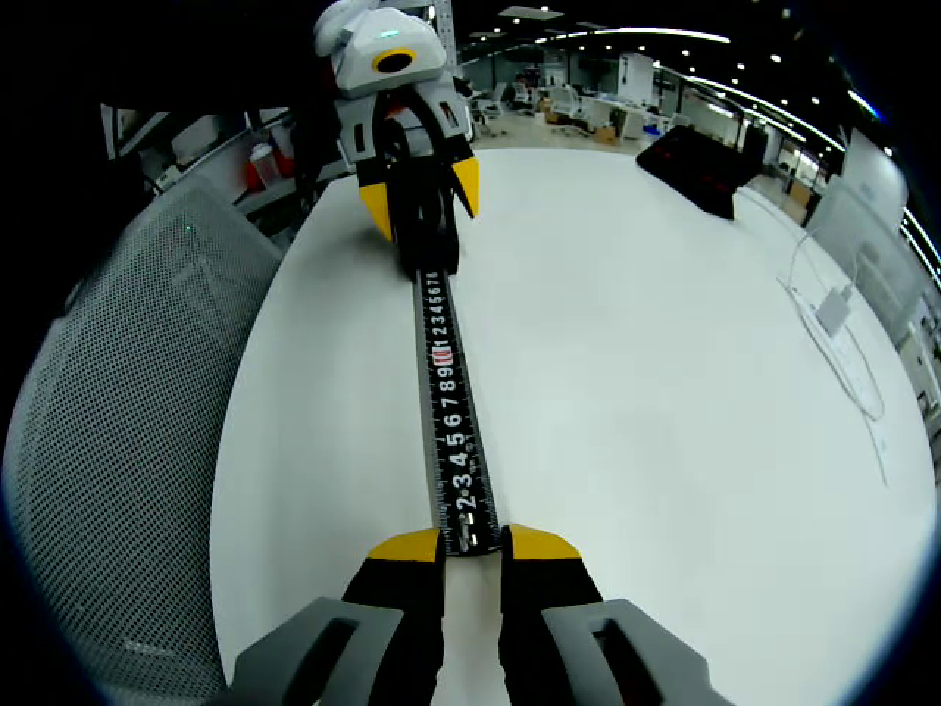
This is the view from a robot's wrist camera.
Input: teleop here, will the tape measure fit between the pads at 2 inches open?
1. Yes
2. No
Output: 1. Yes
